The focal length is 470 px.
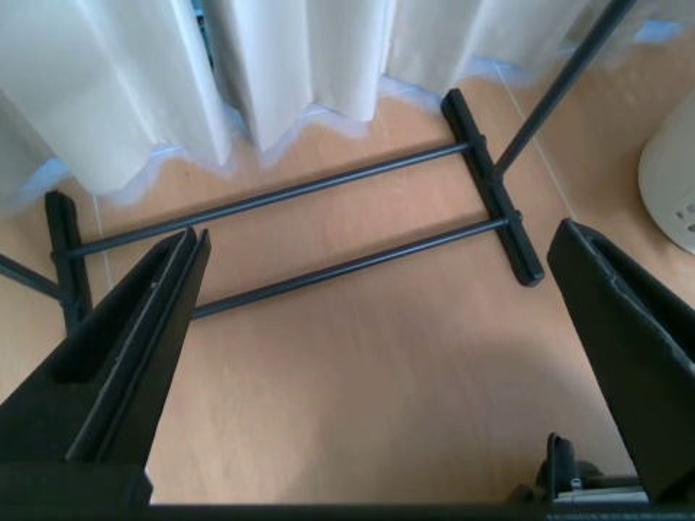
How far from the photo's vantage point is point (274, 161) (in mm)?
890

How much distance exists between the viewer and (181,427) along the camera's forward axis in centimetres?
72.4

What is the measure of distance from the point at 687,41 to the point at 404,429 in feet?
3.417

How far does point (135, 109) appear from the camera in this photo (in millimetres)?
740

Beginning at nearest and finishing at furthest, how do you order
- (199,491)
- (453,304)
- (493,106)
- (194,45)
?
(194,45) < (199,491) < (453,304) < (493,106)

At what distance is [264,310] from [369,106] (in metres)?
0.405

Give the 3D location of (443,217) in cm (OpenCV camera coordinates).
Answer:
(17.6, -7.9, 86.6)

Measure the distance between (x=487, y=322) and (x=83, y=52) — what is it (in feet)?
2.360

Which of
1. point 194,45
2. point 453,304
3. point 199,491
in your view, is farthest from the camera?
point 453,304

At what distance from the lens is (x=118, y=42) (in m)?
0.618

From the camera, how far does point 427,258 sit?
0.839m

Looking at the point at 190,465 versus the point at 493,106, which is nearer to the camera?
the point at 190,465

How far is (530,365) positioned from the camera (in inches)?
30.99

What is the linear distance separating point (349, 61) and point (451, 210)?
0.317 metres

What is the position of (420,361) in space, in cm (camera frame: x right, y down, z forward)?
(12.0, 16.5, 78.0)

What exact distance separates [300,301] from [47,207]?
46.2 centimetres

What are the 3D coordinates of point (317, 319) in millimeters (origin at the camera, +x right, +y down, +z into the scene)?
(-50, 98, 793)

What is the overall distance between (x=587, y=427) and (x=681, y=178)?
43.6 cm

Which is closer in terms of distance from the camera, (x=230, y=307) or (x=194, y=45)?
(x=194, y=45)

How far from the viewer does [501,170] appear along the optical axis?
814 mm

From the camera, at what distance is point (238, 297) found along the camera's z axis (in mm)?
783

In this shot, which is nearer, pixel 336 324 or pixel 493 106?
pixel 336 324

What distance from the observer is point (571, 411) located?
2.513ft
